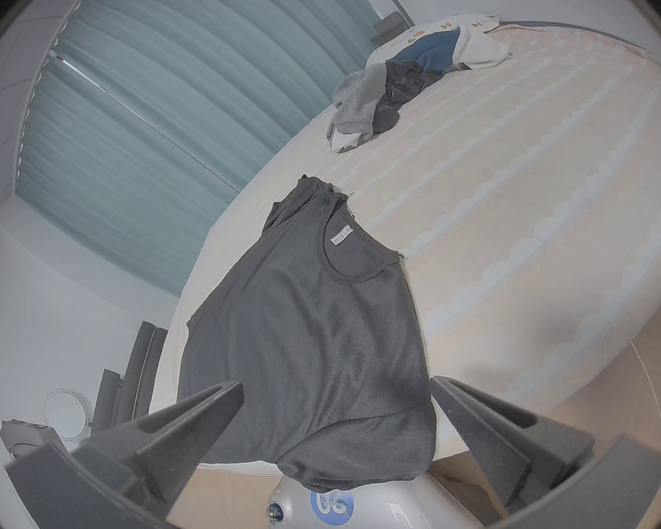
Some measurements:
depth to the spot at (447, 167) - 9 inches.
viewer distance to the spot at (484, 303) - 5 inches.
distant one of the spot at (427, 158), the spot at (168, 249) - The spot at (168, 249).
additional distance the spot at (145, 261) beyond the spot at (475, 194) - 63 inches.
